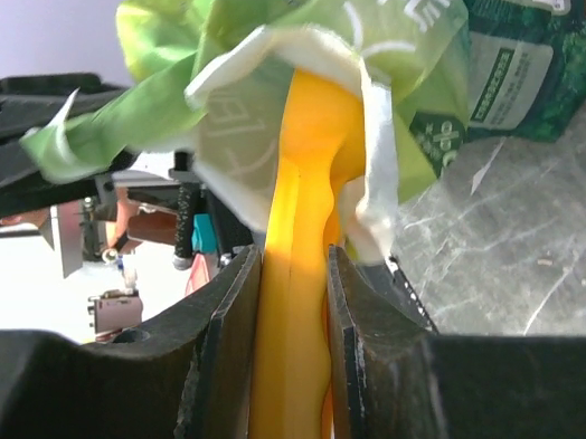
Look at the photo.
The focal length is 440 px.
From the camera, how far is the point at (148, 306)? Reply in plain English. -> Close to 2563mm.
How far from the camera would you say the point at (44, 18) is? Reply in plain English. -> 614mm from the camera.
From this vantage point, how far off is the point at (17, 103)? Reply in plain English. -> Roughly 209mm from the viewpoint.
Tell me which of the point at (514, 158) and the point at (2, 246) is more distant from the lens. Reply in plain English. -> It would be the point at (2, 246).
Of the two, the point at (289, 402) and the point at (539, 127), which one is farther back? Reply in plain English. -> The point at (539, 127) is farther.
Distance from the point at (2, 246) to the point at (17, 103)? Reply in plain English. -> I get 3351mm.
